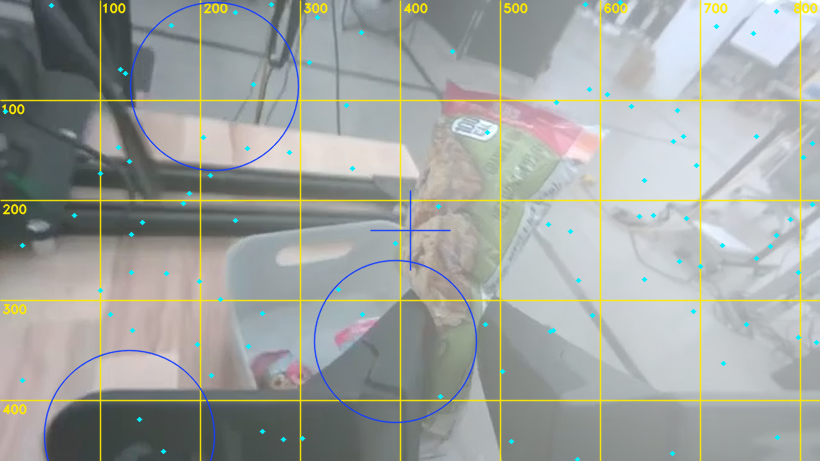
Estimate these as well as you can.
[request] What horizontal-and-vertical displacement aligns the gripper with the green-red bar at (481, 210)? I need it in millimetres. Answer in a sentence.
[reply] The offset is 5 mm to the right and 29 mm up.
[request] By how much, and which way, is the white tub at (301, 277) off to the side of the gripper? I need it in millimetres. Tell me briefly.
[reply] Should be 93 mm to the left.
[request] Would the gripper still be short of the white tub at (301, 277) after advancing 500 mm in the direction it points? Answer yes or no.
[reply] No.
